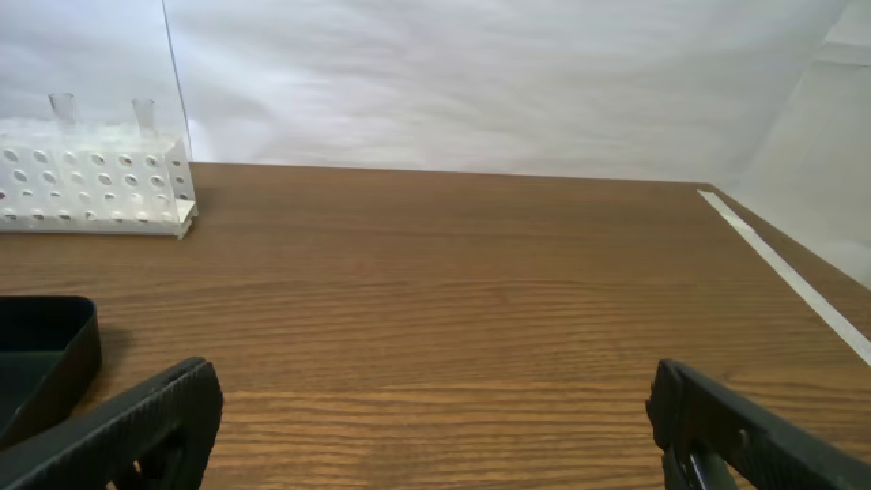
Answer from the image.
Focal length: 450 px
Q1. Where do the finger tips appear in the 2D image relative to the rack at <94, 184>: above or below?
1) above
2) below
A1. 2

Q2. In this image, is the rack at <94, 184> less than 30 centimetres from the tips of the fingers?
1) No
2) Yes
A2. 1

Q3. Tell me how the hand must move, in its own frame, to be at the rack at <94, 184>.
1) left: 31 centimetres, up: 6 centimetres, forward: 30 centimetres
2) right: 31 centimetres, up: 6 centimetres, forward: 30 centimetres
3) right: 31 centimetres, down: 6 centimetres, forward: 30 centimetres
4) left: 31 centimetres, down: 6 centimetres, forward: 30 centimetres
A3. 4

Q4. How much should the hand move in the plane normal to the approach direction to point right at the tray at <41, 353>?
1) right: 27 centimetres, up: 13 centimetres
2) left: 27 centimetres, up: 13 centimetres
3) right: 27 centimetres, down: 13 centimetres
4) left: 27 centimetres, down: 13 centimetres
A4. 4

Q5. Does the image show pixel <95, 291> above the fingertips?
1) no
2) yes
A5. 2

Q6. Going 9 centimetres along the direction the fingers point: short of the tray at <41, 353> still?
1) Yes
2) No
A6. 1

